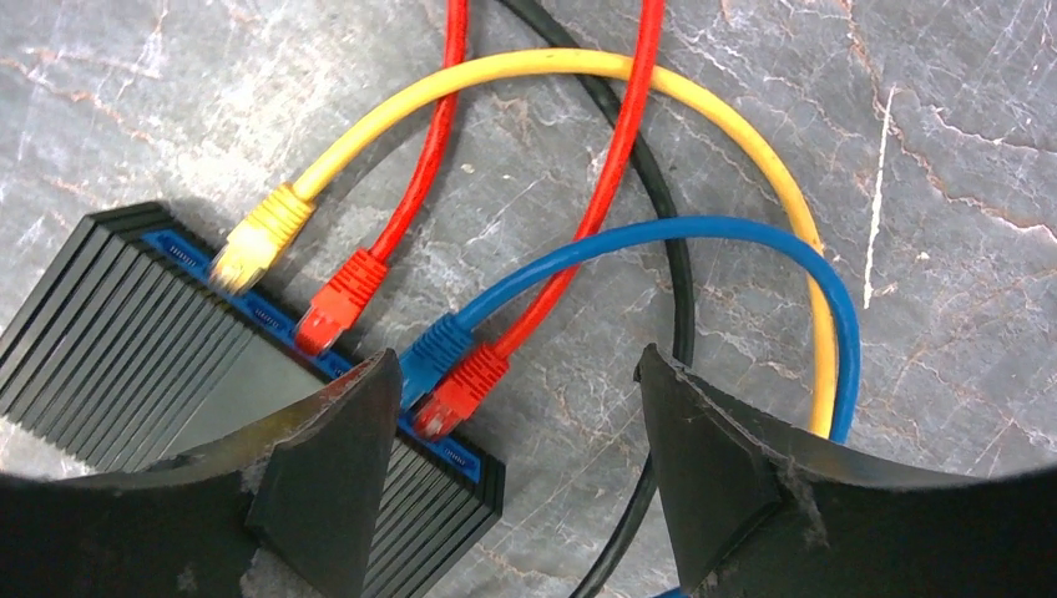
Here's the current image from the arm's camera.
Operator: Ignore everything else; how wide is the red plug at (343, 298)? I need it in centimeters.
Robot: It measures about 1.3 cm.
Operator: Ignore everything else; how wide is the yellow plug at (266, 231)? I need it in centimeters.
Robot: It measures about 1.3 cm.
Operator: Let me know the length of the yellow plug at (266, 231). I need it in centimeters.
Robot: I make the yellow plug at (266, 231) about 3.4 cm.
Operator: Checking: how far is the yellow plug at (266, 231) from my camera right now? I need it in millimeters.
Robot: Its depth is about 148 mm.
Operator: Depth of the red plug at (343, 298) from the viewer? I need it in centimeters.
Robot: 15.5 cm from the camera.
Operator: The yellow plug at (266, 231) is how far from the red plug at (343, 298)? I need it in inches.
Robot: 1.1 in or so.
